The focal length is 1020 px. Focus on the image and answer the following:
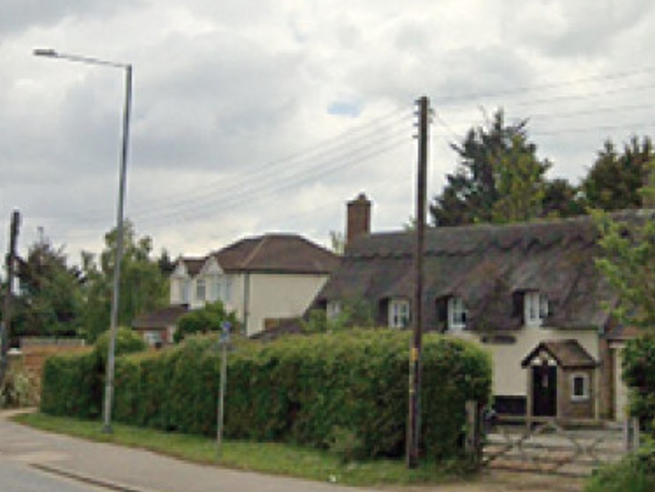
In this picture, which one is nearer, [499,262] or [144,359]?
[144,359]

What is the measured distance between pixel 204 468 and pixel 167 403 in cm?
672

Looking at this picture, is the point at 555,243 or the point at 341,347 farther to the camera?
the point at 555,243

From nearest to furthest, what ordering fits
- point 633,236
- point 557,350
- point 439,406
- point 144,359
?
point 633,236 → point 439,406 → point 144,359 → point 557,350

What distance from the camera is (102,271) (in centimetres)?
6823

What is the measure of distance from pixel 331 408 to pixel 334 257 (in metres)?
44.0

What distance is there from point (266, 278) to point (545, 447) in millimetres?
42318

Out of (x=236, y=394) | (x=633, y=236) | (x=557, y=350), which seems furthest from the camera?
(x=557, y=350)

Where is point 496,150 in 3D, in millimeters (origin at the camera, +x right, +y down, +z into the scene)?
(10719, -6134, 67448)

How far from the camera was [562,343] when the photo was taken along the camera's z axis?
122 feet

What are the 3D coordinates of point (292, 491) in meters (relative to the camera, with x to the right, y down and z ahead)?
(-0.57, 3.89, 16.18)

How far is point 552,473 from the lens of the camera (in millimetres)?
17446

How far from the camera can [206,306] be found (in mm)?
54566

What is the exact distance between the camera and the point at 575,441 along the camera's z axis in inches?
710

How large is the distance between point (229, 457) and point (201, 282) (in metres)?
43.4

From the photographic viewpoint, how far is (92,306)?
211 feet

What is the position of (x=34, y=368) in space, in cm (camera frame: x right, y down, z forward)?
(-1079, 449, 3672)

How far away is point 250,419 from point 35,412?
13590 millimetres

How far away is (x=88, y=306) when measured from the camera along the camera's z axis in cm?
6465

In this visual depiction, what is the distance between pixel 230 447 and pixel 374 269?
2587 centimetres

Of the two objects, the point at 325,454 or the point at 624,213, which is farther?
the point at 624,213

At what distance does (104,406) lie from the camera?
27.6 metres

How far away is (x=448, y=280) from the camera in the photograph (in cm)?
4388
